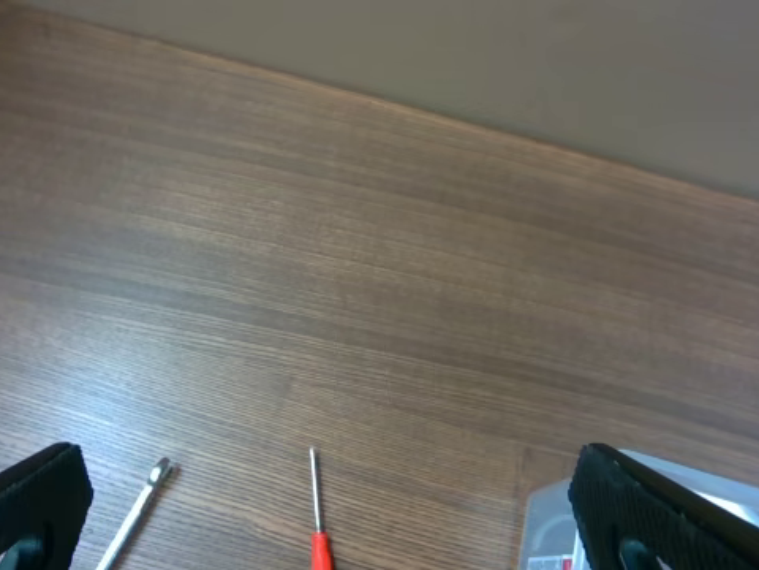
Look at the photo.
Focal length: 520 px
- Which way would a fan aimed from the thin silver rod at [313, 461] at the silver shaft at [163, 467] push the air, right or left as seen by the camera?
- Left.
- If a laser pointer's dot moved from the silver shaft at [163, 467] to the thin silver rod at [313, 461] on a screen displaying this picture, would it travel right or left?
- Right.
